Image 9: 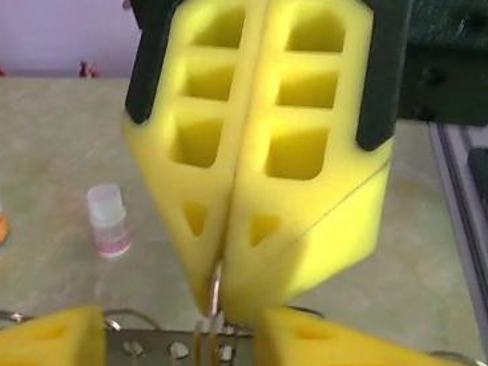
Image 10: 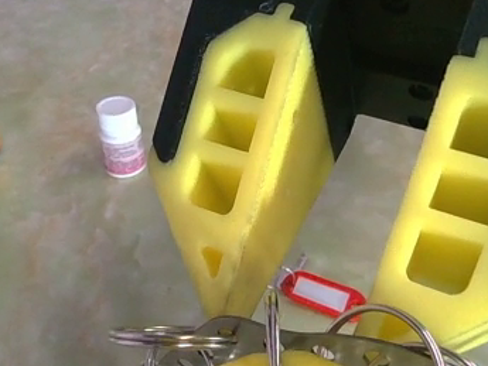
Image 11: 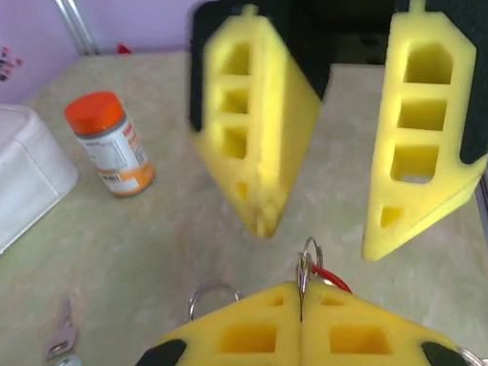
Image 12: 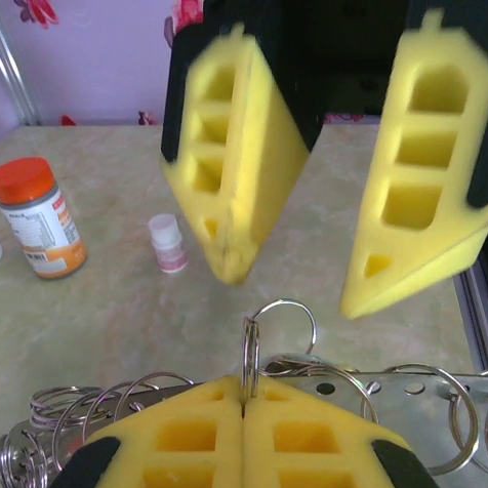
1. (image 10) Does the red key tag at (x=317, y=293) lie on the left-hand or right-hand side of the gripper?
right
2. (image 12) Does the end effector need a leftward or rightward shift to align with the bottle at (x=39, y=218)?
left
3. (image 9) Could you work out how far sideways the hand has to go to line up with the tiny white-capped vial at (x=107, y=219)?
left 2.2 inches
